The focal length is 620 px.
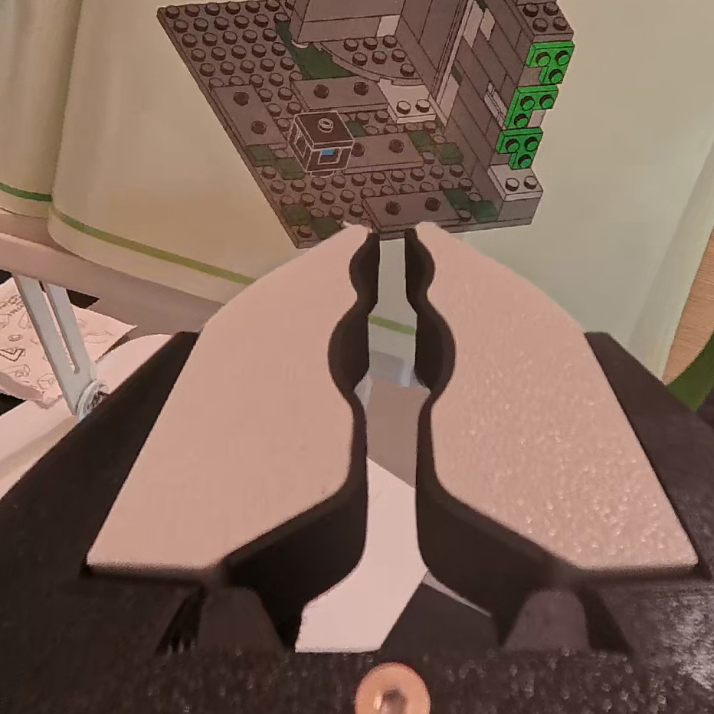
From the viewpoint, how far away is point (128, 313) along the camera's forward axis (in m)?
0.423

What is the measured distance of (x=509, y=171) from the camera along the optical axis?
0.500 feet

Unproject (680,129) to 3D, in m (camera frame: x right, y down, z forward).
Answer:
(0.086, -0.061, 0.151)

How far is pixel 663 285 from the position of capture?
16.7cm

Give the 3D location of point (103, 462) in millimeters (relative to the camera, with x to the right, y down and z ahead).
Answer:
(-30, 11, 79)

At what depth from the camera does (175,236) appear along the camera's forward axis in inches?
6.32

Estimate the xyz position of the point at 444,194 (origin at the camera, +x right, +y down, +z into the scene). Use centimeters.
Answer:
(2.3, -4.4, 15.4)

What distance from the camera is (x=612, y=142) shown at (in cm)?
15.1

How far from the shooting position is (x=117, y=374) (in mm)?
380

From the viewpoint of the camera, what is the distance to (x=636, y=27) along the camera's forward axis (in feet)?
0.467

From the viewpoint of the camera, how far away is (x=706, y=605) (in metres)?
0.062

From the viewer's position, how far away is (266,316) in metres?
0.100
